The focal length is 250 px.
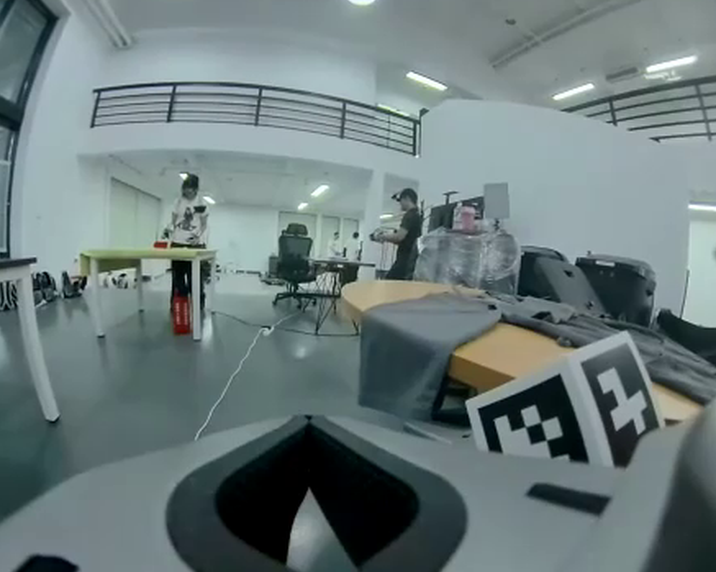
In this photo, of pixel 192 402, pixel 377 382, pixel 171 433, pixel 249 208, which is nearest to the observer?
pixel 377 382

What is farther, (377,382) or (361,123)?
(361,123)

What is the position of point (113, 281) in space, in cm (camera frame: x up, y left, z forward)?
(13.8, 486.1, 350.9)

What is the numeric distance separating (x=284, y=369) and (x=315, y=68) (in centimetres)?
518.2

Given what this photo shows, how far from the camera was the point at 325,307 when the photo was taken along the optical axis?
11.957 feet

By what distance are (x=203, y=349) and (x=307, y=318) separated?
140.1 cm

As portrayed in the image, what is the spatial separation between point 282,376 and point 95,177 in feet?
17.277

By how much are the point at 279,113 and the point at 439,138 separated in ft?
9.139

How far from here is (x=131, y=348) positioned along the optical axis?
1367 mm

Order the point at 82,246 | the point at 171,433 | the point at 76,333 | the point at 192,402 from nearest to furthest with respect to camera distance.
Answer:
1. the point at 171,433
2. the point at 192,402
3. the point at 76,333
4. the point at 82,246

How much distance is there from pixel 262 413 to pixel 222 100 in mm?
4694

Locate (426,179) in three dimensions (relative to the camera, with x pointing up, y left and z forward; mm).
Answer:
(1912, -1287, 4375)

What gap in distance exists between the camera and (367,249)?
178.15 inches

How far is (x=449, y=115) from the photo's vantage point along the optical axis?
3725mm

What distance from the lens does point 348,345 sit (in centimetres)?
223.4

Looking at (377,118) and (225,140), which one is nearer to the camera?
(225,140)

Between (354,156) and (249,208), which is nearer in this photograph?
(354,156)

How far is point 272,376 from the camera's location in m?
1.484

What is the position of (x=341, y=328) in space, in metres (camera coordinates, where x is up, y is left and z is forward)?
(-0.466, 0.171, 2.684)

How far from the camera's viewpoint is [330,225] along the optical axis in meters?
7.902

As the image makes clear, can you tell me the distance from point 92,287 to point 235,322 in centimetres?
142.2

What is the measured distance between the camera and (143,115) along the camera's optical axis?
2699 millimetres

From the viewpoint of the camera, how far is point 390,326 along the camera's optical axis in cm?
33.6
